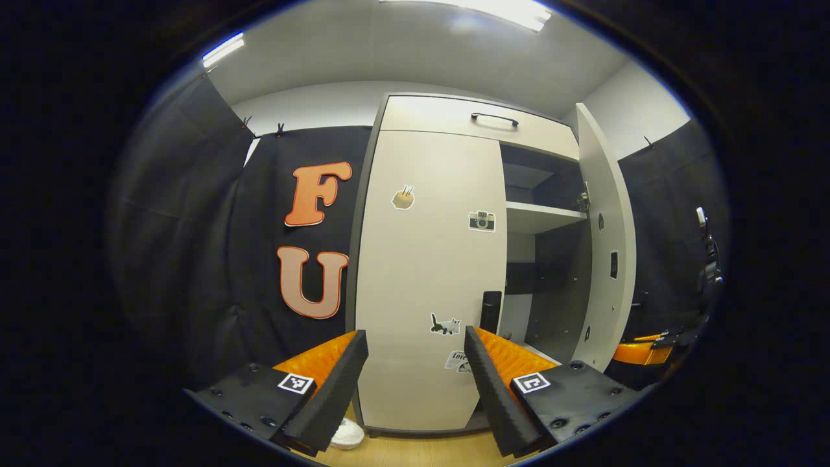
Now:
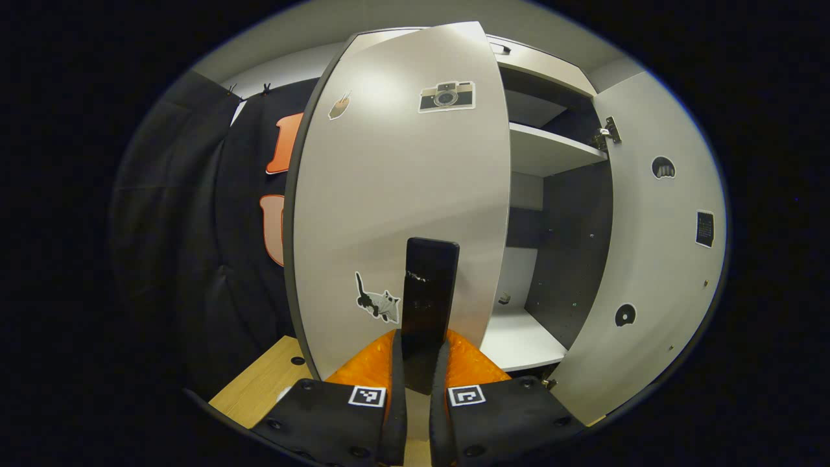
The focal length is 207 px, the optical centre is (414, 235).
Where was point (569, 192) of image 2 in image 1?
[554, 246]
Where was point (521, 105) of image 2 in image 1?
[518, 174]
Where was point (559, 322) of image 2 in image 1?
[555, 347]
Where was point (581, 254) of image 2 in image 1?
[565, 291]
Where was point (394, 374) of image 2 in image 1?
on the gripper
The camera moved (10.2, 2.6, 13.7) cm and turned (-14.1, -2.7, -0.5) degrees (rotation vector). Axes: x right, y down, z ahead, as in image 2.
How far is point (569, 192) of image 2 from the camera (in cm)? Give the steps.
Same point in image 1: (554, 246)
Lens distortion: too large to triangulate
Depth ≈ 36.0 cm
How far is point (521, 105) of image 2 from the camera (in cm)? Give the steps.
Same point in image 1: (518, 174)
Lens distortion: too large to triangulate
Depth ≈ 38.9 cm
